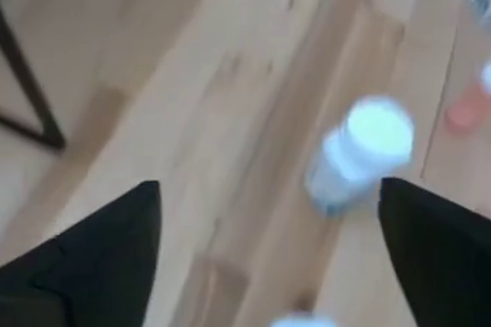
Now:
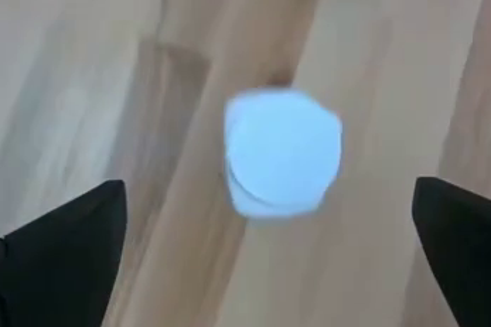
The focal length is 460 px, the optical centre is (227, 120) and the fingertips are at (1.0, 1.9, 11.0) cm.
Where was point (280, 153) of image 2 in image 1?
out of view
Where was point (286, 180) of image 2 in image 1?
out of view
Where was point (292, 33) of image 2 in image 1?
[316, 262]
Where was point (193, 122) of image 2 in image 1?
out of view
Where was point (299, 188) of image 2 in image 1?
out of view
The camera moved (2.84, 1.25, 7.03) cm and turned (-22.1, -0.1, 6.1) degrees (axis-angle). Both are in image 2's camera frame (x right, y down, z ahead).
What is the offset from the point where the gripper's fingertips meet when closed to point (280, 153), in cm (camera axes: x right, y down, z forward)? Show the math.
In image 1: out of view, so can't triangulate
Depth ≈ 15.6 cm
Right of the camera = (x − centre x) × depth / focal length = (280 − 227) × 15.6 / 460 = 1.8 cm
Down from the camera = (y − centre y) × depth / focal length = (153 − 120) × 15.6 / 460 = 1.1 cm
Offset = (right, down, depth) − fingertips = (1.8, 1.1, 15.6) − (1.0, 1.9, 11.0) = (0.8, -0.8, 4.6) cm
Between the fingers? no
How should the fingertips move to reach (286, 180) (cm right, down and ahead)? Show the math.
In image 1: out of view, so can't triangulate
Depth ≈ 15.5 cm
Right of the camera = (x − centre x) × depth / focal length = (286 − 227) × 15.5 / 460 = 2.0 cm
Down from the camera = (y − centre y) × depth / focal length = (180 − 120) × 15.5 / 460 = 2.0 cm
Offset = (right, down, depth) − fingertips = (2.0, 2.0, 15.5) − (1.0, 1.9, 11.0) = (1.0, 0.1, 4.5) cm
Between the fingers? no
